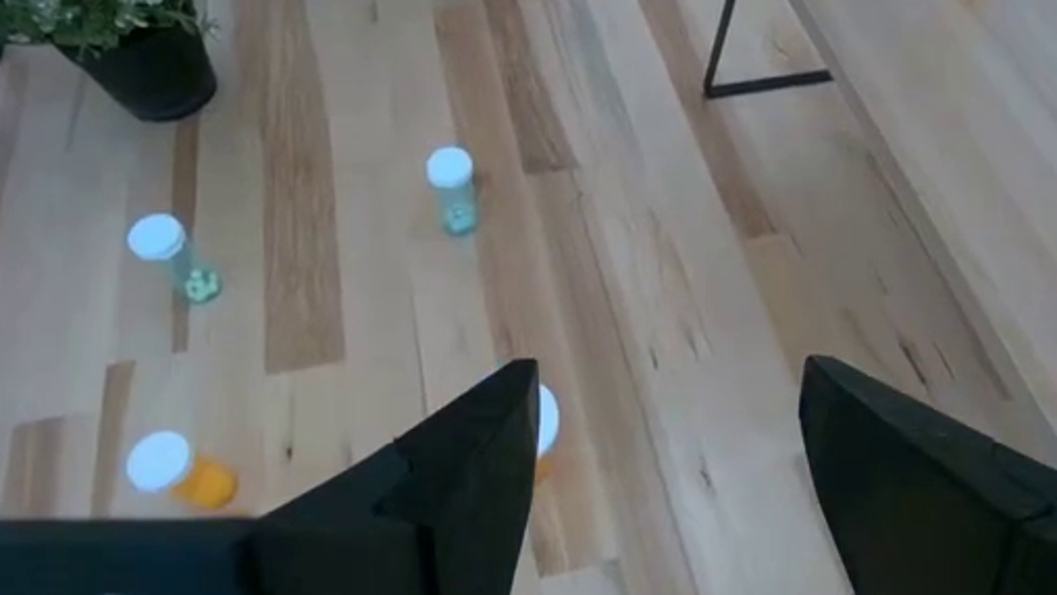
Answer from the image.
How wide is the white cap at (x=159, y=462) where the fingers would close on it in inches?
Around 1.1 in
